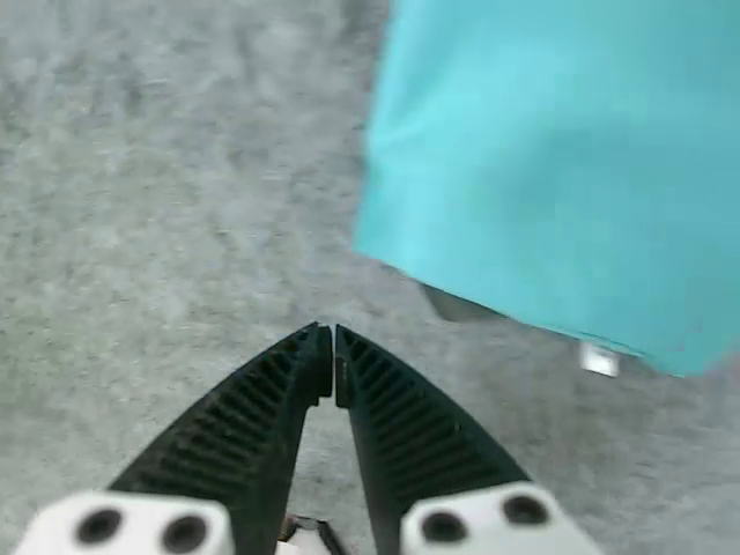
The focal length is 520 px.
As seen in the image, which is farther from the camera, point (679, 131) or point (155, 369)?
point (155, 369)

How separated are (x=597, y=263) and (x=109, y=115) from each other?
0.194 meters

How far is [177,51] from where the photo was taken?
0.665ft

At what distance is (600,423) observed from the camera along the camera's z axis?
25.1 centimetres

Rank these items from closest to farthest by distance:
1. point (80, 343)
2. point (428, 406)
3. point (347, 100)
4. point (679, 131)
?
point (428, 406), point (679, 131), point (347, 100), point (80, 343)

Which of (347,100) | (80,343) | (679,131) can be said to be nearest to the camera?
(679,131)

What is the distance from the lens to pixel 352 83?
0.672 ft

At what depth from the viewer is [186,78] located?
0.206m

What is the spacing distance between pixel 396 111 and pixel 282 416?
123 mm

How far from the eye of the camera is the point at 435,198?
0.182 m

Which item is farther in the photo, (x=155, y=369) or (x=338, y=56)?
(x=155, y=369)

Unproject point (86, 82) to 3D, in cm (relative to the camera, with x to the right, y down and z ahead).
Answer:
(-10.9, -7.4, 20.7)

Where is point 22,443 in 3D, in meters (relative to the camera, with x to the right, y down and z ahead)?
(-0.170, 0.086, 0.262)

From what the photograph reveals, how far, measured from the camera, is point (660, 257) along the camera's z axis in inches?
7.15

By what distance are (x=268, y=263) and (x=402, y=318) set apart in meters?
0.065

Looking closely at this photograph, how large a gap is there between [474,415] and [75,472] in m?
0.202

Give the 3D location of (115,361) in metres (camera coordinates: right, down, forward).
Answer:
(-0.116, 0.042, 0.246)

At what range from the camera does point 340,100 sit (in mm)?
207

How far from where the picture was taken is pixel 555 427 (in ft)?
0.827

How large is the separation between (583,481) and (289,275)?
0.582 ft

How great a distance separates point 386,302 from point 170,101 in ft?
0.398

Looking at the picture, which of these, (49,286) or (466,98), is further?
(49,286)

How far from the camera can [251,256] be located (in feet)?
0.749
